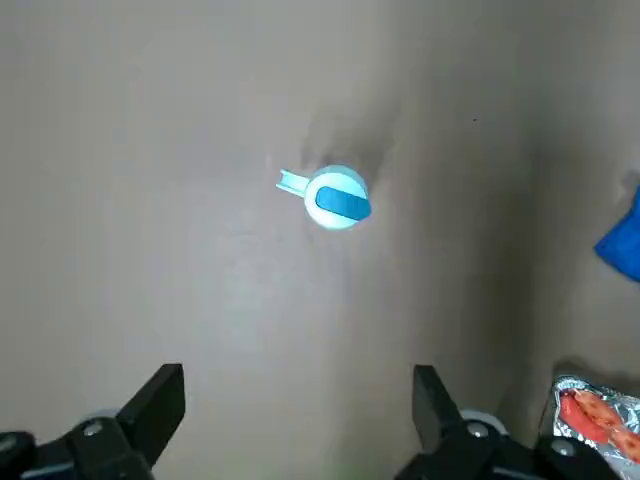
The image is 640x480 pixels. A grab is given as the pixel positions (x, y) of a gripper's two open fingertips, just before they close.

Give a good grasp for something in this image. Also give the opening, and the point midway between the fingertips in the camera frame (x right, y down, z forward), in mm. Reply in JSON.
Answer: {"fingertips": [[295, 198], [379, 194]], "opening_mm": 85, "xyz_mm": [16, -50, 396]}

